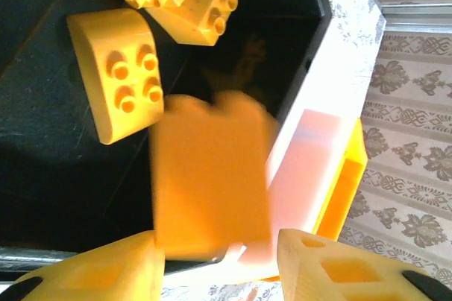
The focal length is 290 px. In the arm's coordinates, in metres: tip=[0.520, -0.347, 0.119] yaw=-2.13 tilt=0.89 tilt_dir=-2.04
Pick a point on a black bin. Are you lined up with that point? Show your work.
Black bin: pixel (42, 180)
Spot straight below the gripper: (78, 162)
Error right in the picture ~ -0.018 m
Error up in the picture ~ -0.003 m
Picture right, in the arm's axes = (cos(yaw), sin(yaw)) = (cos(-2.13), sin(-2.13)) = (-0.531, -0.848)
Picture up, in the arm's axes = (-sin(yaw), cos(yaw)) = (0.848, -0.531)
Move = error right * picture right + error up * picture up = -0.018 * (-0.531, -0.848) + (-0.003) * (0.848, -0.531) = (0.007, 0.017) m
Target = tip + move = (0.520, -0.347) + (0.007, 0.017) = (0.527, -0.330) m
Length of the move = sqrt(0.007**2 + 0.017**2) = 0.018 m
Lined up (within 0.02 m)? 0.018 < 0.02, so yes
